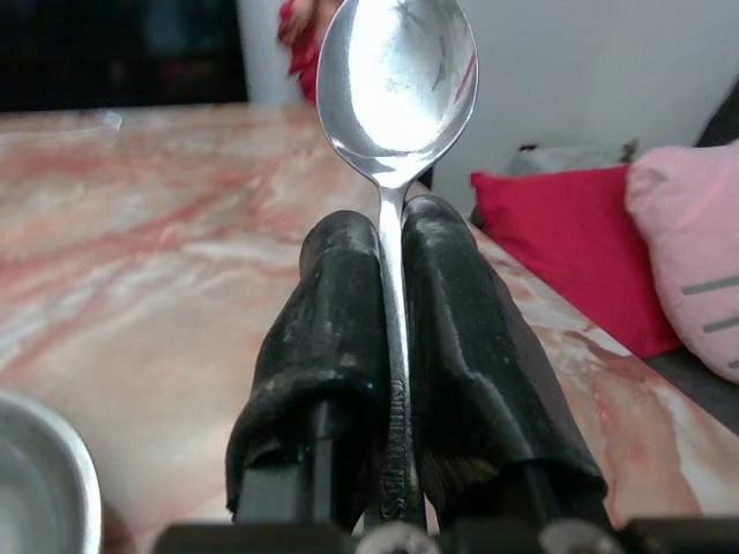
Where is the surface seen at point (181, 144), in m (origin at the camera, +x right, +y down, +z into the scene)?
(-0.252, -0.170, 0.624)

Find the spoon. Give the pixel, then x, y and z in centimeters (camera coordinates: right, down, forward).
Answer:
(396, 82), at (0.7, -4.6, 11.4)

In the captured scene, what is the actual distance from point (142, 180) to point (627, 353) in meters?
0.479

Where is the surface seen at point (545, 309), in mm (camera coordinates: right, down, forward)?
(130, 28, 347)

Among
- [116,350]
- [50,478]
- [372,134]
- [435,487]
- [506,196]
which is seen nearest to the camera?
[435,487]

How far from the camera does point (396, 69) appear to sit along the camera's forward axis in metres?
0.115

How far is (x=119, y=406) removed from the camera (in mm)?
242

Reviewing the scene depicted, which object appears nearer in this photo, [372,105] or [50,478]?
[372,105]

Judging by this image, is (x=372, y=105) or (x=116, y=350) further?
(x=116, y=350)

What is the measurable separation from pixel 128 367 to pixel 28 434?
0.071m

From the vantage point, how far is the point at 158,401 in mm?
248

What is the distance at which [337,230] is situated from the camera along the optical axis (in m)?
0.084

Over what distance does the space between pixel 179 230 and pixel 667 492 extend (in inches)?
15.13

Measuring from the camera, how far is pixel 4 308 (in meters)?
0.304

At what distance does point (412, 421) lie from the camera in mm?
70

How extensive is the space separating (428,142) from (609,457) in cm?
19.7

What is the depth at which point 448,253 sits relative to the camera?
7.3cm

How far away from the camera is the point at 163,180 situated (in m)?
0.501
